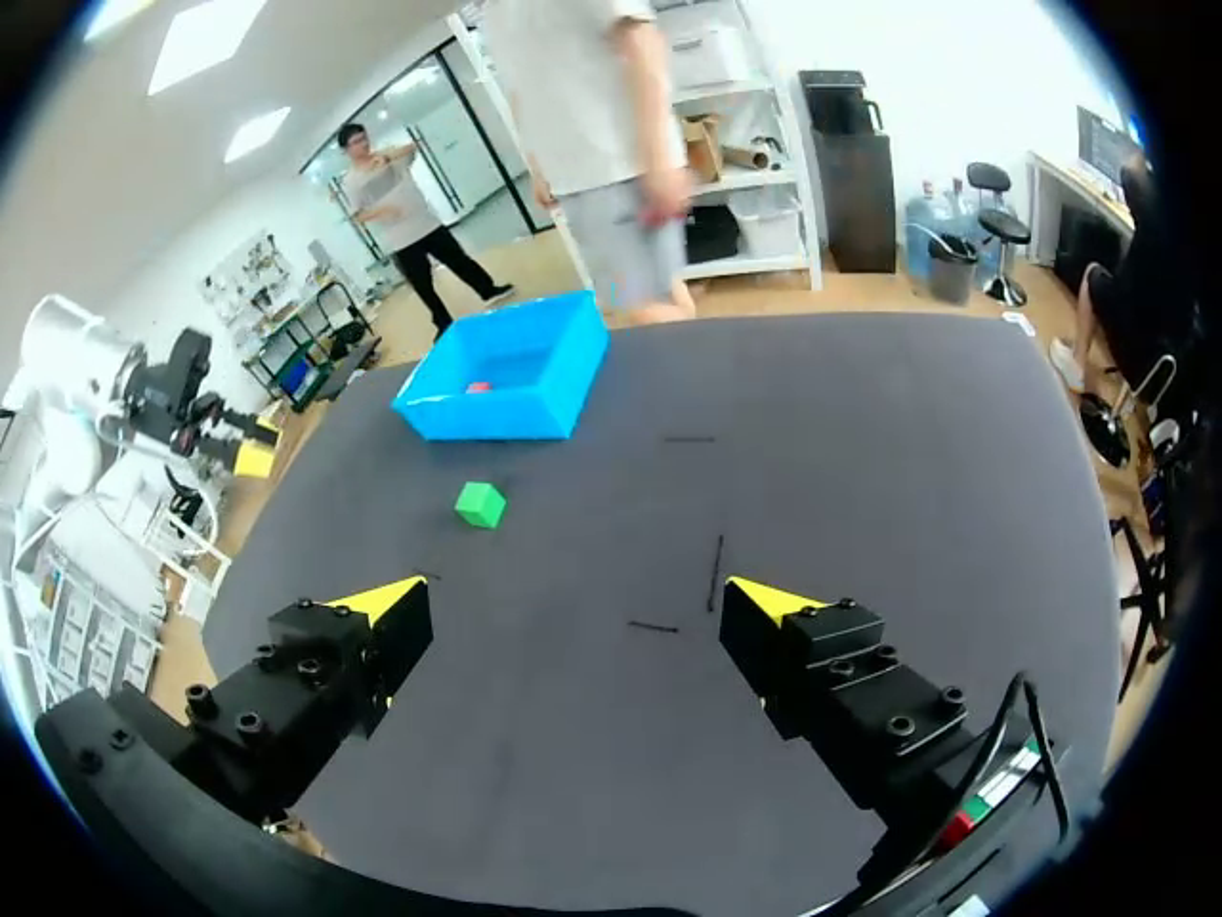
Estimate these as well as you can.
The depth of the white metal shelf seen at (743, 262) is 1570 mm.
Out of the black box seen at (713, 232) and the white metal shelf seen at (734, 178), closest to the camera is the white metal shelf.
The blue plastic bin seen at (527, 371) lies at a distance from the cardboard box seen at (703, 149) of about 1312 mm.
